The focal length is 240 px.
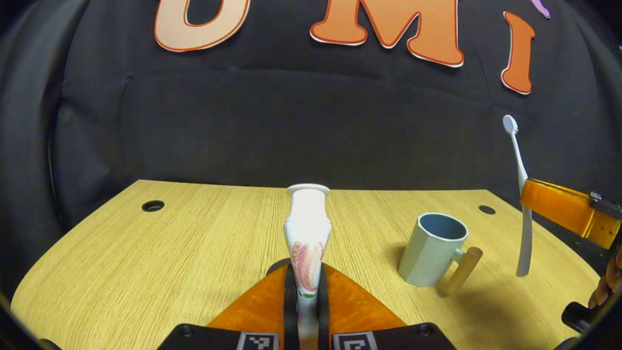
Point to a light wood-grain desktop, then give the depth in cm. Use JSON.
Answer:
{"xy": [190, 249], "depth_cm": 36.0}

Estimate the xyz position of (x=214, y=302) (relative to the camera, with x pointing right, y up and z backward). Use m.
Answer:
(-0.134, -0.202, -0.260)

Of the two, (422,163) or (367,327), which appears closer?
(367,327)

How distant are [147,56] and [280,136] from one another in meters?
0.457

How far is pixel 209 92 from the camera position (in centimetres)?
49.2

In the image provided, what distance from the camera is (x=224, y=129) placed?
0.536 meters

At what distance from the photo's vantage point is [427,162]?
60.5 cm

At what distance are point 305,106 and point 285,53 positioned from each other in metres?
0.150

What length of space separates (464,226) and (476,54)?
1.756 ft

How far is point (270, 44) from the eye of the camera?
44.5 cm

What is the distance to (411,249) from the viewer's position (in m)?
0.315

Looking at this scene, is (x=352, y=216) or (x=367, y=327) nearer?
(x=367, y=327)

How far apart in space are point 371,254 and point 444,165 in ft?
1.333

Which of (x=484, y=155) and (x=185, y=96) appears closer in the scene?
(x=185, y=96)

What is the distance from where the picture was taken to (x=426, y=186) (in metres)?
0.644

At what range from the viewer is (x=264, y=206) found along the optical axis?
21.21 inches

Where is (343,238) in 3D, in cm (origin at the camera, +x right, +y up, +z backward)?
(6.5, -14.2, -44.3)

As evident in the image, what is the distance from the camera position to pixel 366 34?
43.4cm
